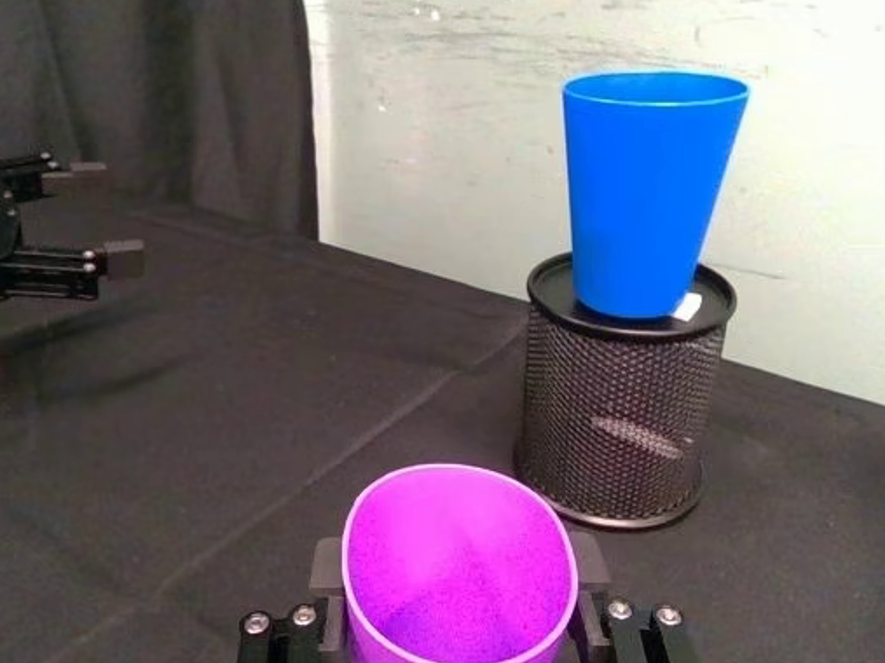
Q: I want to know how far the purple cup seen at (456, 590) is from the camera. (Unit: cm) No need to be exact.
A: Its depth is about 17 centimetres.
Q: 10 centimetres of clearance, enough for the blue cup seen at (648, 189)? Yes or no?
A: yes
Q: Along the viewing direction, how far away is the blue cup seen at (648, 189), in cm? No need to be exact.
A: About 23 centimetres from the camera.
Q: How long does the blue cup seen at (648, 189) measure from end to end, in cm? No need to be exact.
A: Roughly 10 centimetres at its longest.
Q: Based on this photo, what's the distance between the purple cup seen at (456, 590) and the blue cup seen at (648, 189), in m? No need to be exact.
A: Straight line: 0.15 metres.
